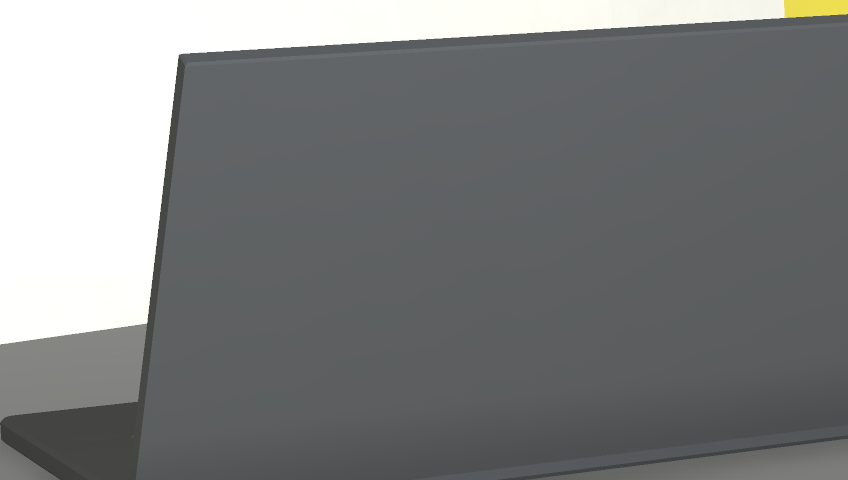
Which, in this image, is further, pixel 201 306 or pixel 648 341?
pixel 648 341

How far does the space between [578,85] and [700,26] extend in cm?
5.4

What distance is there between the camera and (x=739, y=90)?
1050 millimetres

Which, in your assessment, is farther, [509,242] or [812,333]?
[812,333]

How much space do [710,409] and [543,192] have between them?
160 mm

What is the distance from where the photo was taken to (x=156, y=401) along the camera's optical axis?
103.7 cm

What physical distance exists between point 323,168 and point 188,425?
0.409 ft

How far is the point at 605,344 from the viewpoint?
110.6cm

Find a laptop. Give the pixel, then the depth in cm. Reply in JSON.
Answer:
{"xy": [489, 259], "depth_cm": 105.5}

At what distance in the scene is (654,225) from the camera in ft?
3.53

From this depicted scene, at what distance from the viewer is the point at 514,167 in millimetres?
1032

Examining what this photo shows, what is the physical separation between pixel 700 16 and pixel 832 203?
3745 mm

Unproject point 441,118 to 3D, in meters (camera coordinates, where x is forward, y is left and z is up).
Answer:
(1.005, -0.007, 0.046)

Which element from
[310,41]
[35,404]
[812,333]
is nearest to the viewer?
[812,333]

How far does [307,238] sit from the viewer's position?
1016 mm

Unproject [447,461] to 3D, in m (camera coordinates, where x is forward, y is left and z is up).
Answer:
(1.113, -0.010, -0.092)

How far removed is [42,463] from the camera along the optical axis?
3.937 feet

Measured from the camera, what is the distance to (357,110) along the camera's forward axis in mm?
989
